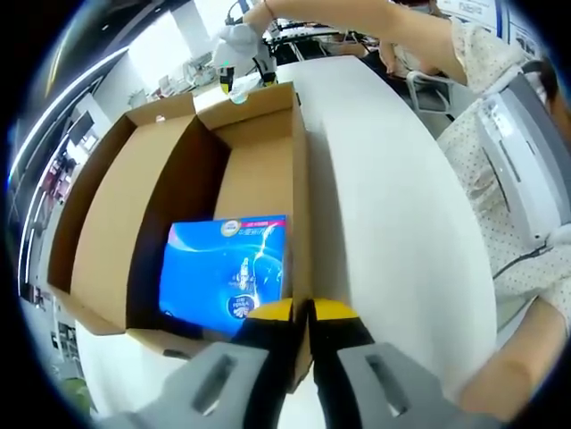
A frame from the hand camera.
Ranking point 422,271 and point 179,339 by depth, the farther comes out as point 422,271.
Point 388,75 sits 633 millimetres from the camera.
Looking through the camera, point 190,337 is about 111 millimetres away.
The segment joining point 265,291 and point 388,75 has a length of 1000 millimetres.
Point 265,291 appears at a camera distance of 115 millimetres.
The camera is separated from point 362,138 by 249 millimetres.
From the lens, point 247,236 is about 137 millimetres away.
